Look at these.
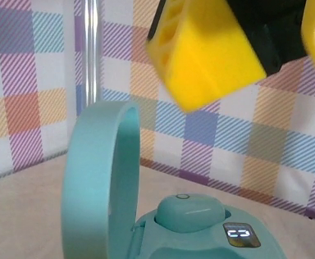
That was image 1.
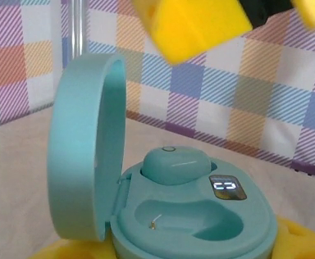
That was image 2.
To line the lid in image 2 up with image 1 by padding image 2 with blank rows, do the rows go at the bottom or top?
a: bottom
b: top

b

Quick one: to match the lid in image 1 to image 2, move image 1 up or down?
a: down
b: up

b

